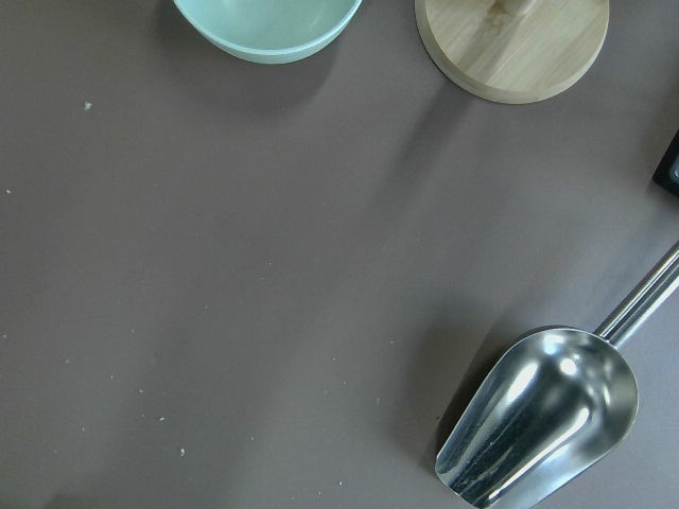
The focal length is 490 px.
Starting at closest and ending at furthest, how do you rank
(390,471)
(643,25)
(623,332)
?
(623,332)
(390,471)
(643,25)

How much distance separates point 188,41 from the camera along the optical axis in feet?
1.189

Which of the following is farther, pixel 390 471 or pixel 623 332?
pixel 390 471

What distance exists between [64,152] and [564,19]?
15.05 inches

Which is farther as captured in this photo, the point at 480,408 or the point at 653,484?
the point at 653,484

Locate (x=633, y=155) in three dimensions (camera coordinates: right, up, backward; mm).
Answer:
(226, 75, -378)

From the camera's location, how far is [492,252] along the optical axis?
0.365 meters

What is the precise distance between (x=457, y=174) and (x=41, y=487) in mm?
367

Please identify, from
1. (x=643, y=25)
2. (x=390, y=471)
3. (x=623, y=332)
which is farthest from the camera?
(x=643, y=25)

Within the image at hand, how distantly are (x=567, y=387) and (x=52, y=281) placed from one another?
0.368 metres

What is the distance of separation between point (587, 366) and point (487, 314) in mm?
73

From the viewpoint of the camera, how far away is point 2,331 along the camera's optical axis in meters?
0.339

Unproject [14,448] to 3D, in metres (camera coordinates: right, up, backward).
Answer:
(-0.224, -0.134, -0.334)

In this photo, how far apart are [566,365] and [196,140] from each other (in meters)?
0.307

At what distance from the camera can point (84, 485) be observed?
336 millimetres

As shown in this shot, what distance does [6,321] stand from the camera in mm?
340

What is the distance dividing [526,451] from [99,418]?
0.976 ft

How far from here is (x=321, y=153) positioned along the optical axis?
362 mm

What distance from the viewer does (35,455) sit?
335 millimetres

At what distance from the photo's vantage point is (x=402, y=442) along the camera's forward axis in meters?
0.351

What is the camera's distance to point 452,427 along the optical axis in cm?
35.4

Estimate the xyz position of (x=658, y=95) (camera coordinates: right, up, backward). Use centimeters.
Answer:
(24.9, 12.3, -38.3)

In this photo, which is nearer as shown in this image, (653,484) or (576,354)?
(576,354)
